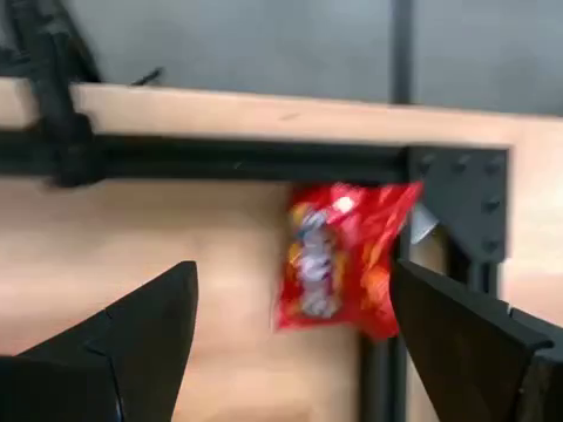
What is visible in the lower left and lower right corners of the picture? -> The gripper's fingers
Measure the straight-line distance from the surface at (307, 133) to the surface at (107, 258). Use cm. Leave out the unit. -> 12
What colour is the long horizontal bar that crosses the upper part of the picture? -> Black
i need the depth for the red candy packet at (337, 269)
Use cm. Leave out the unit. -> 18
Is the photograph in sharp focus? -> No, the image is noticeably blurry.
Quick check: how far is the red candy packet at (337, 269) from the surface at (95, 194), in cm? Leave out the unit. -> 12
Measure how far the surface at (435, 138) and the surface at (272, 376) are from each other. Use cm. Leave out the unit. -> 16
